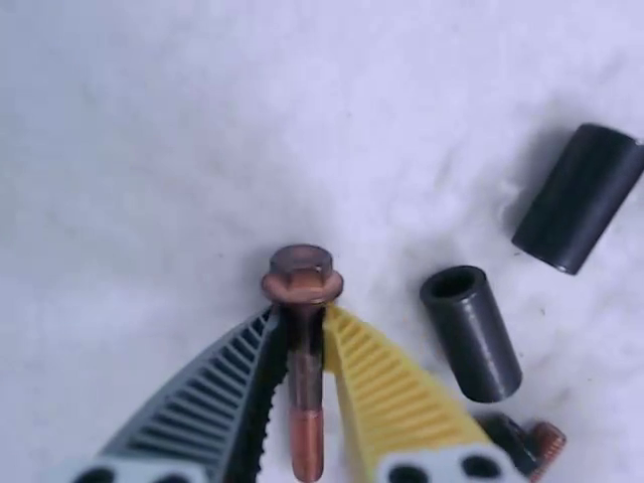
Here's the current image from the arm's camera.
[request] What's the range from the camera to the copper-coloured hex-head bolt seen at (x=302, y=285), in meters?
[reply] 0.108 m.
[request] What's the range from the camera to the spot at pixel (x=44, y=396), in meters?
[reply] 0.132 m.
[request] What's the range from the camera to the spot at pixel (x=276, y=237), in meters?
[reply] 0.123 m.
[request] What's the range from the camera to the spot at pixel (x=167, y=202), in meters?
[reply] 0.118 m.
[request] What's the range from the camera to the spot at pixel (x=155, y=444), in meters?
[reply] 0.082 m.
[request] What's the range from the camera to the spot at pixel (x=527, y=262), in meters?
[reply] 0.128 m.
